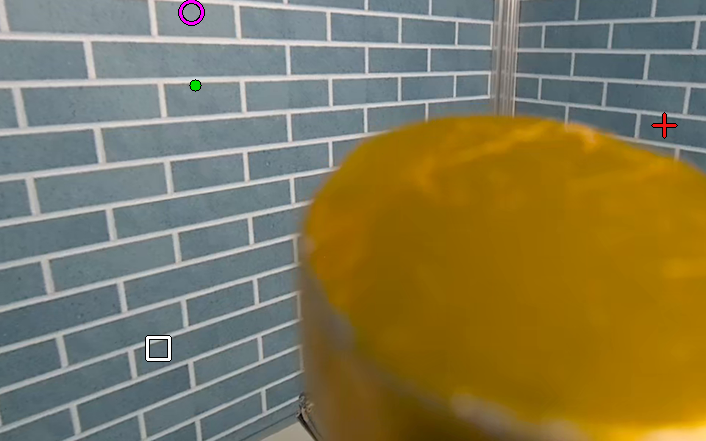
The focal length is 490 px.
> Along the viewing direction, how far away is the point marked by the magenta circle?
574 mm
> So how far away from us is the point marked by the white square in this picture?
654 mm
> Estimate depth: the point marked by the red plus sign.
650 mm
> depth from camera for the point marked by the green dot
597 mm
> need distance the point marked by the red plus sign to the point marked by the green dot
633 mm
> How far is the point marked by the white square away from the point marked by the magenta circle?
373 mm
